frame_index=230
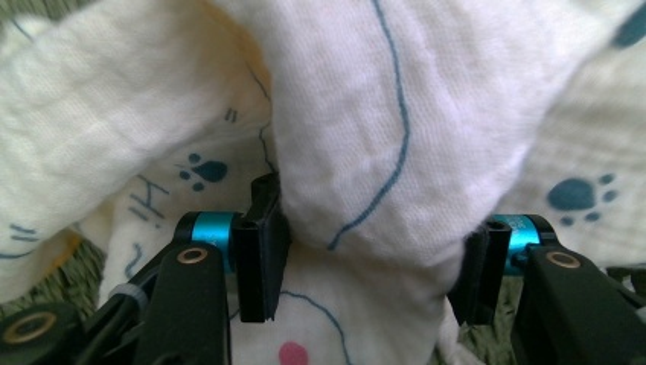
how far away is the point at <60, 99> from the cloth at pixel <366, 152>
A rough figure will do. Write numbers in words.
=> seventy-eight millimetres
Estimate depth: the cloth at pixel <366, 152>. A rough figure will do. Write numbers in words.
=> sixty-nine millimetres
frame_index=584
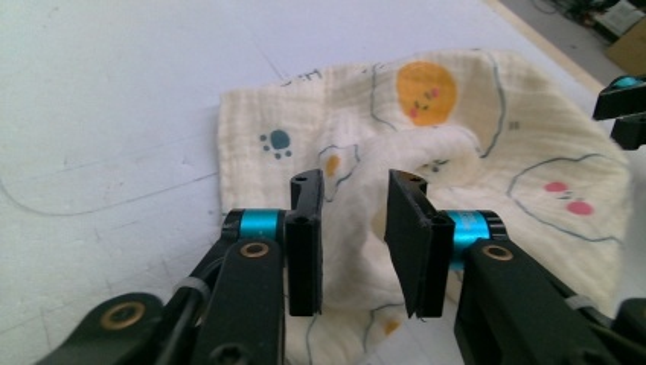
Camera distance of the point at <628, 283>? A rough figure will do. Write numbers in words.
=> two hundred six millimetres
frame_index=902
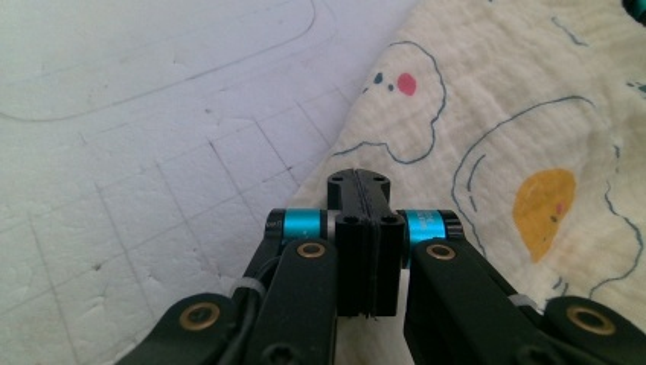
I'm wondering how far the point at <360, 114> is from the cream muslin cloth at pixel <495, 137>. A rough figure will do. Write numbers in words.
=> fifty-seven millimetres
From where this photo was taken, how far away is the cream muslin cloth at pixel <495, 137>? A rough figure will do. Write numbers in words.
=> one hundred thirty-one millimetres
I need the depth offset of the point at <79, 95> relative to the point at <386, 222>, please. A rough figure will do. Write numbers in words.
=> forty-seven millimetres
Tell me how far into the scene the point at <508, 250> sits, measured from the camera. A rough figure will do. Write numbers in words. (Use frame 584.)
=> seventy millimetres
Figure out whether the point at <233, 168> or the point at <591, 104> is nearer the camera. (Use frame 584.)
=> the point at <233, 168>
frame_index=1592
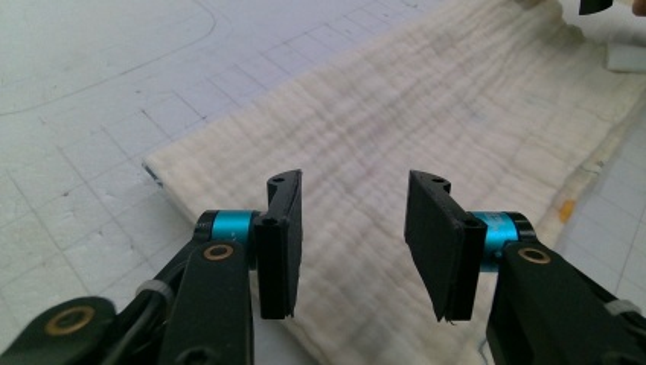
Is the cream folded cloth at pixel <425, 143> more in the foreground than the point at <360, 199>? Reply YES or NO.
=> NO
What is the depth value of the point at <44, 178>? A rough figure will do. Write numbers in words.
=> one hundred thirty-eight millimetres
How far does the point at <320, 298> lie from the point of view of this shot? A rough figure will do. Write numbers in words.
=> one hundred twenty-four millimetres
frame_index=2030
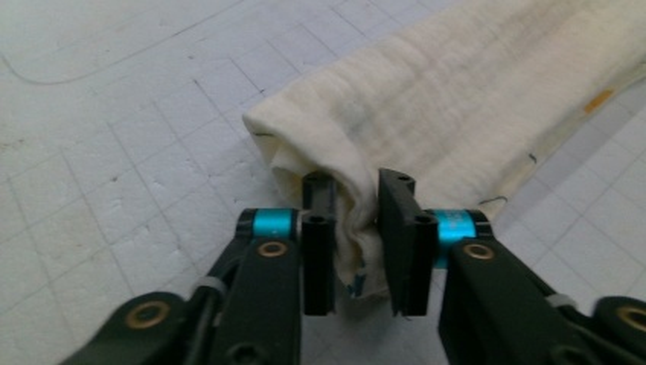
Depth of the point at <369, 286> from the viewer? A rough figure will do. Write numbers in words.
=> ninety-two millimetres
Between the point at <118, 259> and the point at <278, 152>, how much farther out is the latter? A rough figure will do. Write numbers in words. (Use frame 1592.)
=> thirty-one millimetres
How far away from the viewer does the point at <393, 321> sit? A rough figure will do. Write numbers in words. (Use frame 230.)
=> eighty-nine millimetres
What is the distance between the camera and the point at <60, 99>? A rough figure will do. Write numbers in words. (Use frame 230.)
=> eighty-two millimetres
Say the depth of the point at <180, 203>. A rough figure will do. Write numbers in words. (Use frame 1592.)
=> one hundred thirty-one millimetres
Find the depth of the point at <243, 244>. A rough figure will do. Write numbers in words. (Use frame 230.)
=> seventy-five millimetres
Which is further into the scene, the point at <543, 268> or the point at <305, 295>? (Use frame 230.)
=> the point at <305, 295>
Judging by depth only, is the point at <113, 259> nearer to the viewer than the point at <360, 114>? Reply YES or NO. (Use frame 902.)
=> YES
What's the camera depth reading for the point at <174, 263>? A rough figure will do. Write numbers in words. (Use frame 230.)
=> sixty-six millimetres
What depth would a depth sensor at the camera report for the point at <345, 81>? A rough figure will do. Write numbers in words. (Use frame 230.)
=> sixty-five millimetres
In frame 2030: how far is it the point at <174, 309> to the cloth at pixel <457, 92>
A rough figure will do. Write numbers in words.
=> one hundred twenty-four millimetres
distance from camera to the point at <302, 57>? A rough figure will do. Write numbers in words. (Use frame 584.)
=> two hundred thirty-four millimetres
